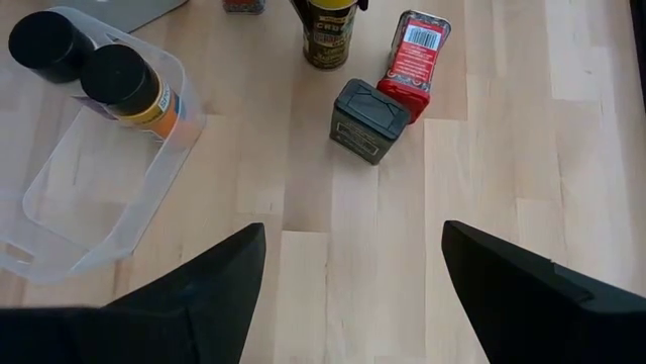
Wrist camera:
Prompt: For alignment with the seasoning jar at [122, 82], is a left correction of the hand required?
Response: yes

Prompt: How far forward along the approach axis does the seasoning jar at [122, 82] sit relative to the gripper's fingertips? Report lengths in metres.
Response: ~0.138 metres

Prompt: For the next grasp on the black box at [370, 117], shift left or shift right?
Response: right

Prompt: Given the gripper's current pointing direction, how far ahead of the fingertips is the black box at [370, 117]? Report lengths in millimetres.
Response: ~164 millimetres

